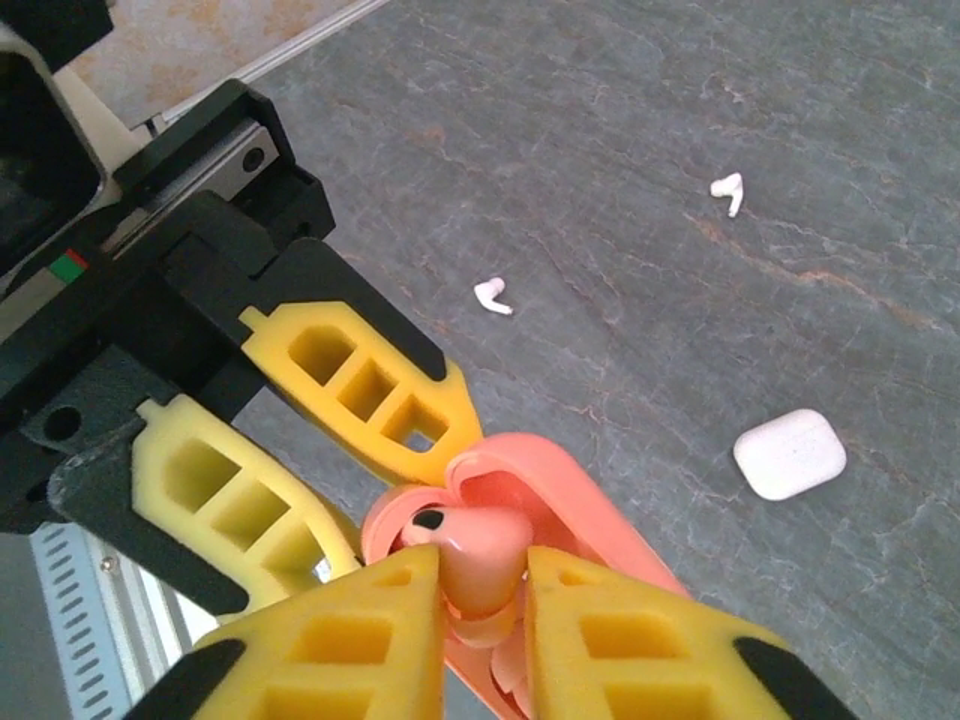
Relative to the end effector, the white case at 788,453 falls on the right.
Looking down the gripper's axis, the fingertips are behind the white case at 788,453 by 0.22 m.
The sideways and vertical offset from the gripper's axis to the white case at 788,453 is 0.18 m to the right and 0.13 m down.
